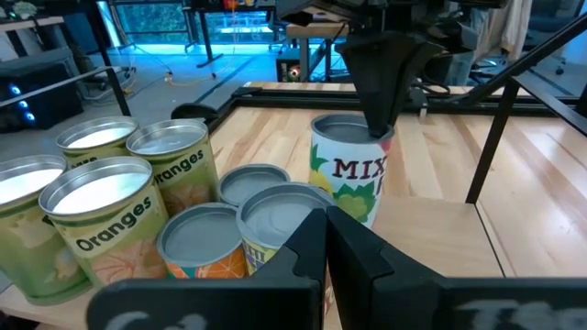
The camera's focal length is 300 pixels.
In this image, the depth of the surface at 53,109 is roughly 2.65 m.
In this image, the depth of the surface at 290,16 is roughly 0.21 m.
In this image, the depth of the surface at 473,215 is roughly 0.30 m.
